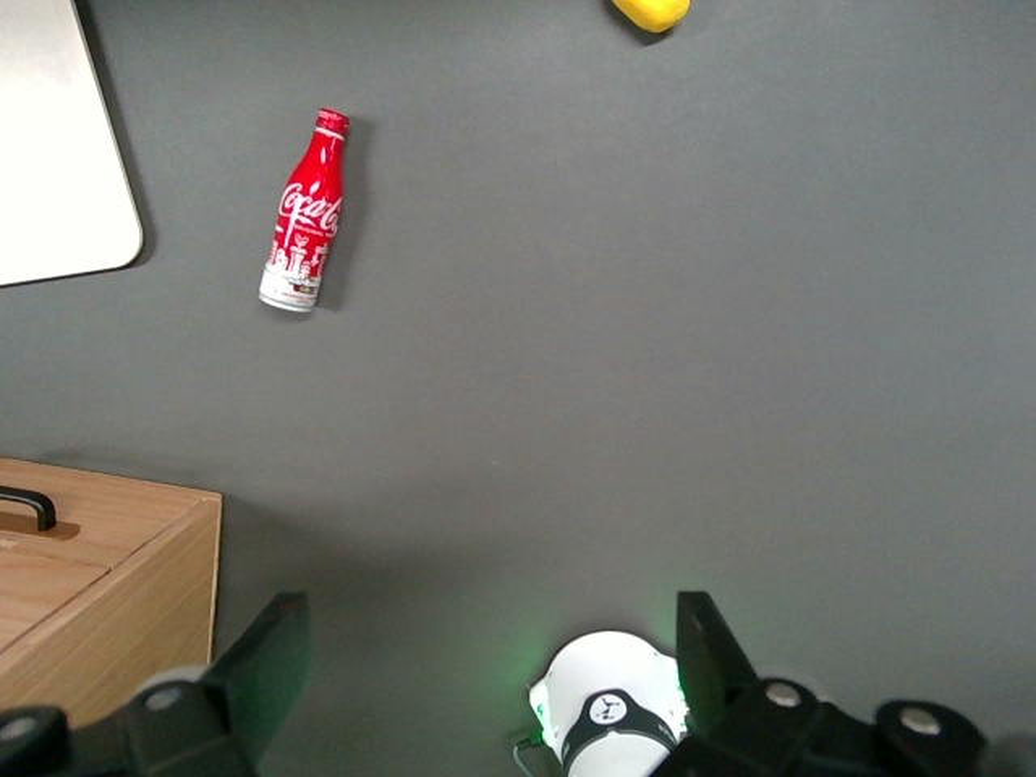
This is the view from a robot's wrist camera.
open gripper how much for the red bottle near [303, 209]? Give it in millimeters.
I'd put it at 54 millimeters.

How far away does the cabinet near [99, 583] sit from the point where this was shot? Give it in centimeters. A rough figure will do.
It's about 52 centimeters away.

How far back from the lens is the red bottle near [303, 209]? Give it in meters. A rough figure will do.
0.57 meters or so.

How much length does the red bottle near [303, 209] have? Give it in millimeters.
It measures roughly 190 millimeters.

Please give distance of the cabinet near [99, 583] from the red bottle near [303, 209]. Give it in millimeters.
They're about 368 millimeters apart.

